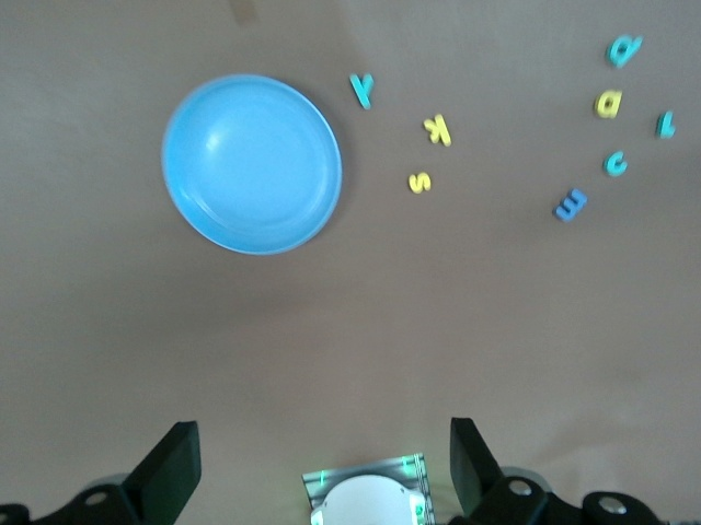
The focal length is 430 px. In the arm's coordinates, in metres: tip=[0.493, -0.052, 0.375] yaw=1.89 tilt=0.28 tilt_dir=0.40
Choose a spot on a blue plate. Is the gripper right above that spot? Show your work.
Blue plate: pixel (252, 155)
Spot straight below the gripper: (336, 206)
Error right in the image ~ -0.095 m
Error up in the image ~ 0.064 m
Image right, in the arm's axes = (cos(yaw), sin(yaw)) = (cos(1.89), sin(1.89)) = (-0.314, 0.949)
Image up, in the arm's axes = (-sin(yaw), cos(yaw)) = (-0.949, -0.314)
Move = error right * image right + error up * image up = -0.095 * (-0.314, 0.949) + 0.064 * (-0.949, -0.314) = (-0.031, -0.110) m
New position = tip + move = (0.493, -0.052) + (-0.031, -0.110) = (0.462, -0.162) m
Distance to move = sqrt((-0.031)**2 + (-0.110)**2) = 0.114 m
Lined up (within 0.02 m)? 0.114 >= 0.02, so no
